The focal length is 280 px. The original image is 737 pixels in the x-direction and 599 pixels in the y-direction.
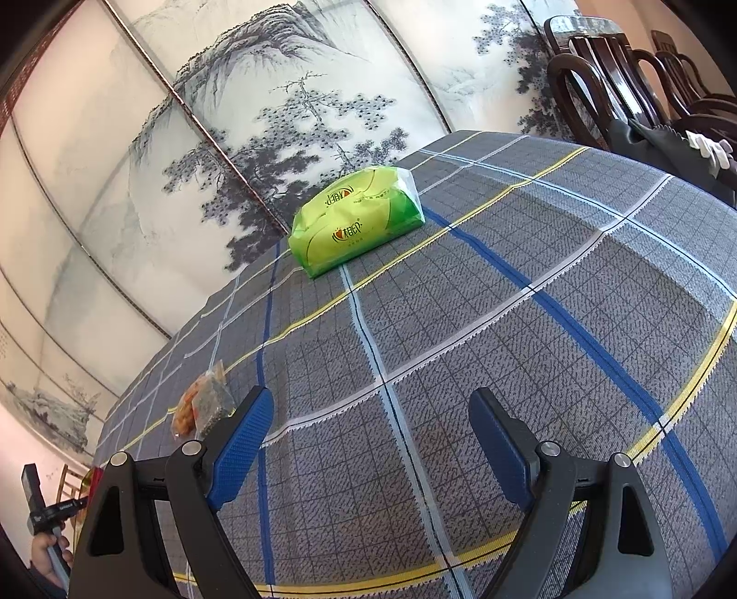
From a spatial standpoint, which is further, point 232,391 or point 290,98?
point 290,98

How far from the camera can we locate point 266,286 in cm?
37.6

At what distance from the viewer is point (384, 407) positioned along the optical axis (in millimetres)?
152

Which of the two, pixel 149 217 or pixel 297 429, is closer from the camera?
pixel 297 429

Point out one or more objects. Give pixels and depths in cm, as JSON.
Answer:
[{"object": "folding screen", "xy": [257, 119], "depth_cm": 46.9}]

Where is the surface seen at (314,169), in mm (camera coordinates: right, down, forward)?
(-125, -321, 575)

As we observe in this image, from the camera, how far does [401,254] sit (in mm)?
247

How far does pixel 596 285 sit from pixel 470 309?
80 millimetres

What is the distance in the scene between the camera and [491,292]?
16.5 centimetres

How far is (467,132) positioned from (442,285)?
15.67 inches

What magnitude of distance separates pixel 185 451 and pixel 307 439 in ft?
0.350

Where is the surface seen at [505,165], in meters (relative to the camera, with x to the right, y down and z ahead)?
(0.153, -0.166, 0.263)

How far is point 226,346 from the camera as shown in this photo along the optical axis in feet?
1.058

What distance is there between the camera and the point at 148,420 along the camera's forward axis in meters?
0.337

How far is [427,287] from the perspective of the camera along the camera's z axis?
0.198 metres

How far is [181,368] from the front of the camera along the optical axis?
1.208ft

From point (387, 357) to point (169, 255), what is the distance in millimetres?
680

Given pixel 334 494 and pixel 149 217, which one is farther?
pixel 149 217
